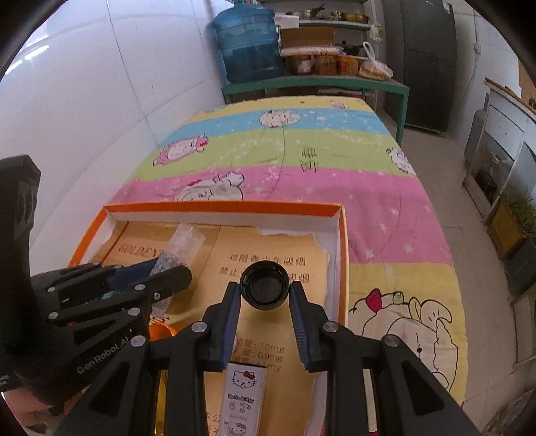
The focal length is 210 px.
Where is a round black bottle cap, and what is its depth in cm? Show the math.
Pixel: (265, 285)
Opposite edges: (264, 260), (264, 310)
Span in the image = 310 - 260 = 50 px
True span ≈ 3.1 cm
Depth = focal length × true span / span in the image = 210 × 3.1 / 50 = 13.0 cm
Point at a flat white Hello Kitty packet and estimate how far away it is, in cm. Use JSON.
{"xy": [244, 399], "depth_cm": 9.5}
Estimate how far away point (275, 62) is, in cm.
65.6
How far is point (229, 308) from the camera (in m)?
0.094
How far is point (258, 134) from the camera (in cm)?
33.2
